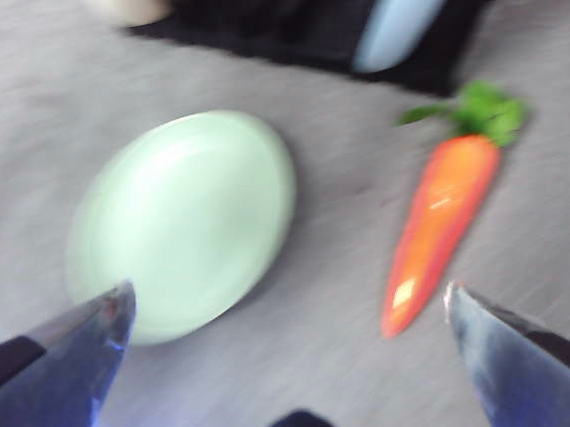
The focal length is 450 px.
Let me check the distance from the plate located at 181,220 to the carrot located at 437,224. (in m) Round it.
0.22 metres
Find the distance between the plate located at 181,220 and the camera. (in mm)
407 millimetres
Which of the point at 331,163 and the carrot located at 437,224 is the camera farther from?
The point at 331,163
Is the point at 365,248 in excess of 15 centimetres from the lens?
Yes
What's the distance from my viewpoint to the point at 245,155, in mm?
412 millimetres
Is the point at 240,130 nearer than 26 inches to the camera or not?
Yes
